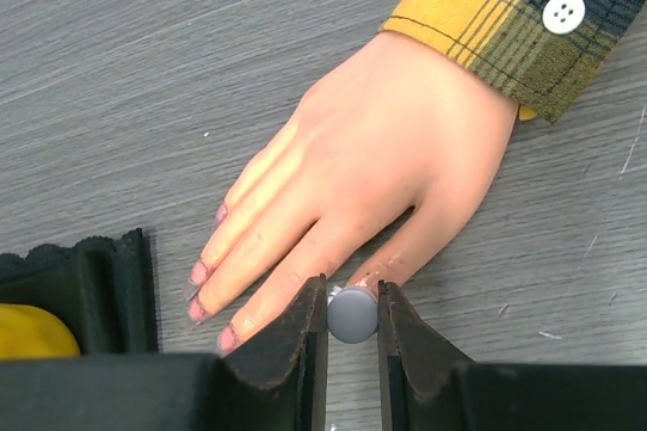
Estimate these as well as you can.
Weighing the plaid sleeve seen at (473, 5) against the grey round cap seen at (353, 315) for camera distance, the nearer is the grey round cap.
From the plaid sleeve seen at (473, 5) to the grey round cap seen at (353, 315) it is 112 mm.
